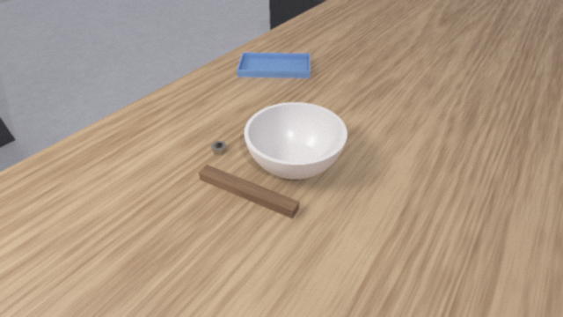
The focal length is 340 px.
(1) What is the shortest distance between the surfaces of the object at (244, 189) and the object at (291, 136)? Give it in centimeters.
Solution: 1.3
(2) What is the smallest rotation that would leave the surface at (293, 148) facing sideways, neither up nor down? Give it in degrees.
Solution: 90
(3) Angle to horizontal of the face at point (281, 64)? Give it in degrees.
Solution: 0
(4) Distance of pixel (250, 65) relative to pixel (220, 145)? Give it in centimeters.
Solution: 16.6
